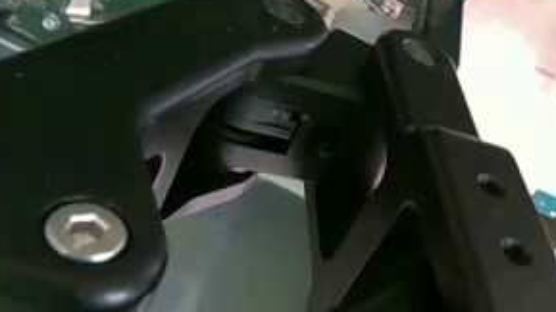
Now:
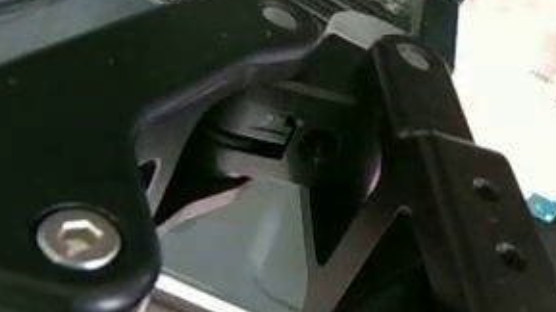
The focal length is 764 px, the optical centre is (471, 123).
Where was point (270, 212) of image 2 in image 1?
[195, 277]
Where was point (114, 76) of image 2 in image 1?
on the gripper
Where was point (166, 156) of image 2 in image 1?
on the gripper
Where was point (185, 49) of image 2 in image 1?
on the gripper
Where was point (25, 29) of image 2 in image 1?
out of view
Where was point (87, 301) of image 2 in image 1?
on the gripper
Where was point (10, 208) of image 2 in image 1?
on the gripper
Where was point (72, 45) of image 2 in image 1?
on the gripper
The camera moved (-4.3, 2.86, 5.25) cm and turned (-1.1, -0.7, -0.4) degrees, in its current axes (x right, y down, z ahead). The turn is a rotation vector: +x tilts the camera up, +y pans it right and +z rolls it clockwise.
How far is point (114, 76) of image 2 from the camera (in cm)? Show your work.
Match in image 1: it moves with the camera, so can't triangulate
Depth: about 8.3 cm
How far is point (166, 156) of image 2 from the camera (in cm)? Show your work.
Match in image 1: it moves with the camera, so can't triangulate
Depth: about 9.0 cm
